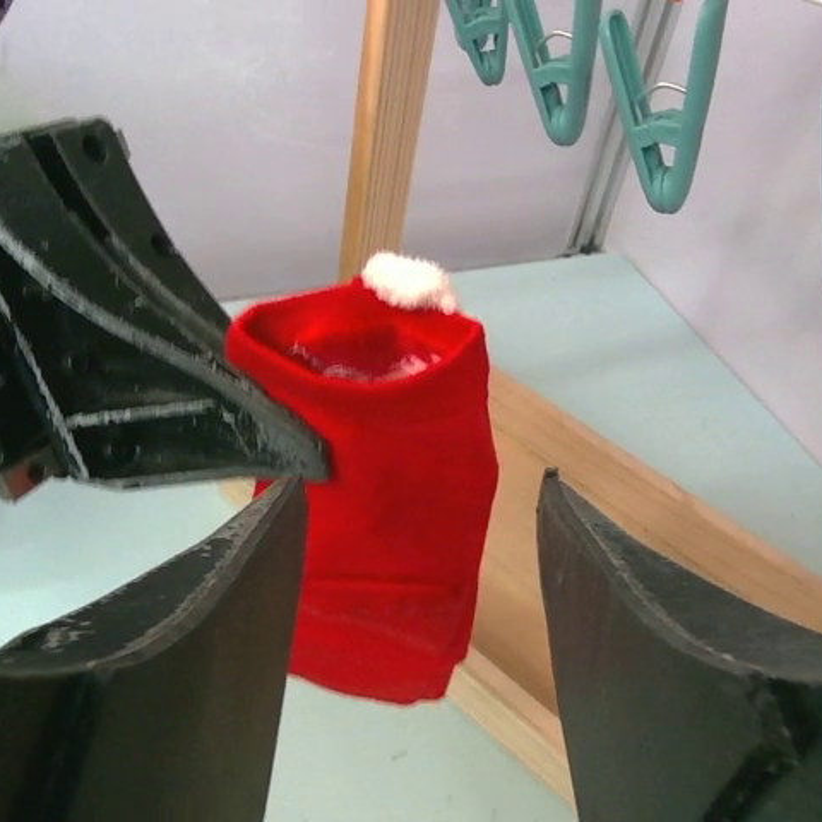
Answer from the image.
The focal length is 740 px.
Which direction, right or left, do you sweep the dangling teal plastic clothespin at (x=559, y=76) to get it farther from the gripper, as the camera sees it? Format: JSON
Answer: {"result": "right"}
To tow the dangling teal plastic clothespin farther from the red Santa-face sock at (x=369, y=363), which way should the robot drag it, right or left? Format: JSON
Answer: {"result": "right"}
